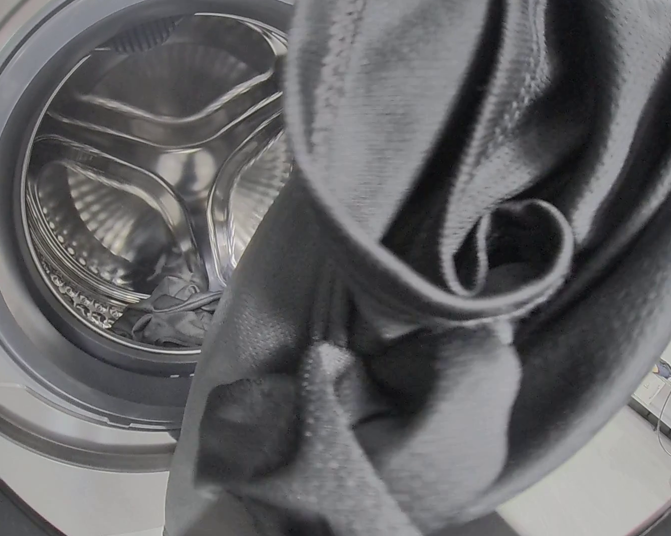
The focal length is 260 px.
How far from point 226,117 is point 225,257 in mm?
242

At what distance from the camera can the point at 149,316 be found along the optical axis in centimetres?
26.1

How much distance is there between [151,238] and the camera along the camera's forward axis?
40.3 centimetres

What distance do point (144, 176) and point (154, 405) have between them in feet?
0.99

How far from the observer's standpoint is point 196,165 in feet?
1.13

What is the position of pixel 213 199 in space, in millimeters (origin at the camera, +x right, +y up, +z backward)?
(-193, 109, -384)

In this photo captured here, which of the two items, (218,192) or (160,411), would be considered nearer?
(160,411)

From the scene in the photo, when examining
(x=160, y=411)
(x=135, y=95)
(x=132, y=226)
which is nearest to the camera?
(x=160, y=411)

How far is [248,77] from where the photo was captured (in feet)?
1.11

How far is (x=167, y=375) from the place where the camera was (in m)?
0.22

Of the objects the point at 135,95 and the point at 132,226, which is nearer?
the point at 135,95

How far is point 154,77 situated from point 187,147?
0.373 ft

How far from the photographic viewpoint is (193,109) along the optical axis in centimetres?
31.0

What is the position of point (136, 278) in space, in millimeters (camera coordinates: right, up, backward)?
(-363, -18, -408)

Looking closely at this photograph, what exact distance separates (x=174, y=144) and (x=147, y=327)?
248mm

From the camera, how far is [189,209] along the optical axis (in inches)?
14.61

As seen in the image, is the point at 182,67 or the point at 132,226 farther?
the point at 132,226

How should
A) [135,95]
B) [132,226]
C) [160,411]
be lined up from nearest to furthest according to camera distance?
1. [160,411]
2. [135,95]
3. [132,226]

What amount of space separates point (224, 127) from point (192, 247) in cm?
20.4

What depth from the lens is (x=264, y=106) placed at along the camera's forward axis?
36.7 cm

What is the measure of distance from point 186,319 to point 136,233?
0.21 metres

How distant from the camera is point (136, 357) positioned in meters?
0.20

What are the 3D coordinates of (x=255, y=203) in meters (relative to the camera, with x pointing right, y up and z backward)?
(-0.144, 0.116, -0.450)
